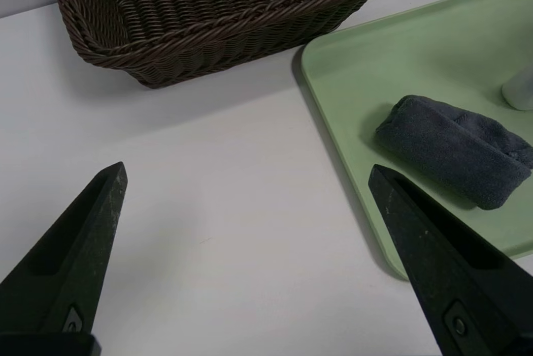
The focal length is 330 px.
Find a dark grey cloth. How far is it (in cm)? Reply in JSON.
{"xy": [450, 141], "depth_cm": 27.1}
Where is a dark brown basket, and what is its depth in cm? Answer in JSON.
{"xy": [173, 41], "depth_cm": 26.0}
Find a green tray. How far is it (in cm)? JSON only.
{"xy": [445, 50], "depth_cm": 35.5}
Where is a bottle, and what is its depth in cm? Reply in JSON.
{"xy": [525, 90], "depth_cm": 30.5}
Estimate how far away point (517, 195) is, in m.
0.302
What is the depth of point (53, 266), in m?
0.076
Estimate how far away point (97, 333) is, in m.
0.291
